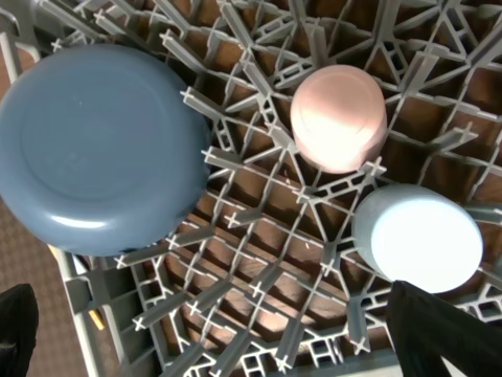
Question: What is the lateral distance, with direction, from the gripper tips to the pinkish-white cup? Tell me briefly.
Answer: Best guess: 3.0 in right.

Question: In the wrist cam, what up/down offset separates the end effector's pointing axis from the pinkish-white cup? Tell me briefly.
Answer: 0.9 in up in the tool frame.

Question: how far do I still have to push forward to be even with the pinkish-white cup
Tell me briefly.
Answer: 5.5 in along the approach axis.

